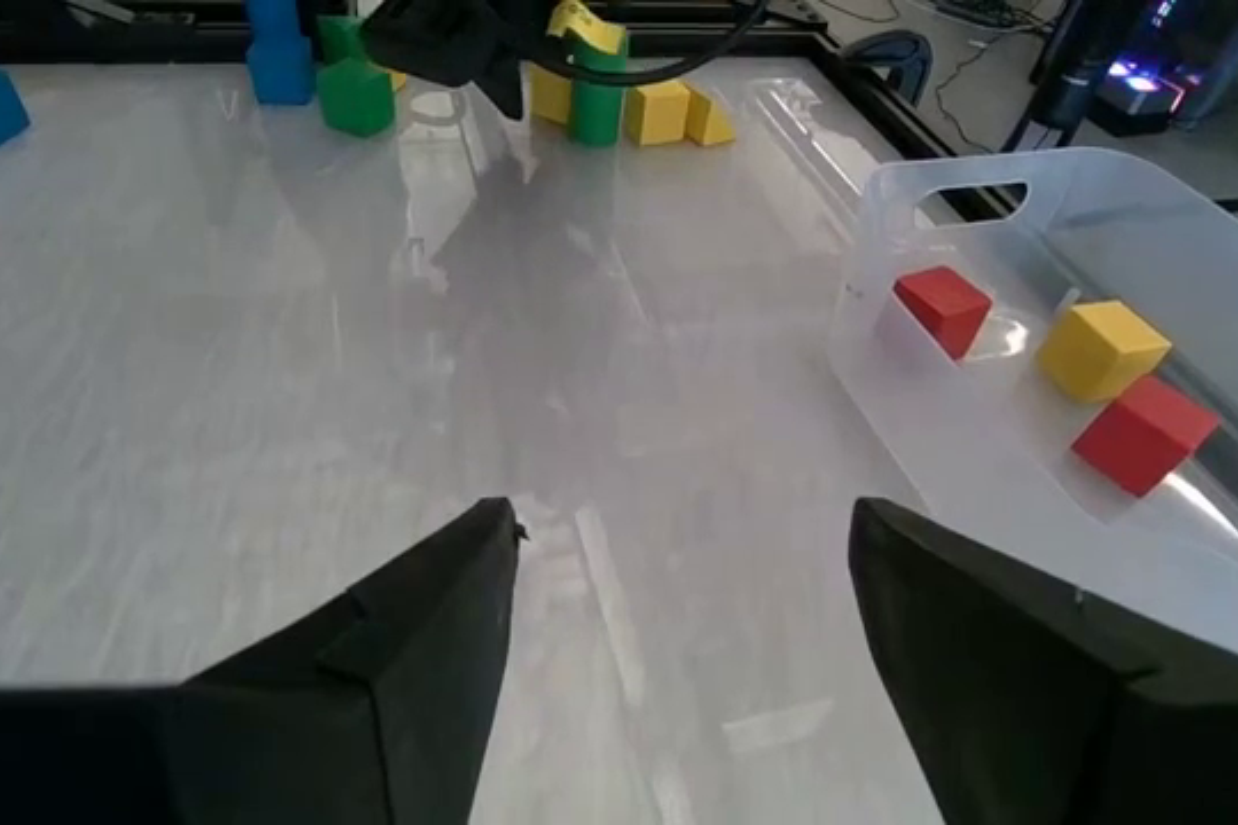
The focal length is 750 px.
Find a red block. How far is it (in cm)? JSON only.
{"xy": [1145, 434], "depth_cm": 27.7}
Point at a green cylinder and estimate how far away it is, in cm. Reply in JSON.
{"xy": [594, 127], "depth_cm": 44.6}
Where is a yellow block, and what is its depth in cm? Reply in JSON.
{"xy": [1103, 347], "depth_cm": 31.0}
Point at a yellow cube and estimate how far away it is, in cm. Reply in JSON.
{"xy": [544, 92], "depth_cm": 46.2}
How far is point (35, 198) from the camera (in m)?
0.367
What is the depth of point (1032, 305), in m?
0.362
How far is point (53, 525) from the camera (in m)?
0.244
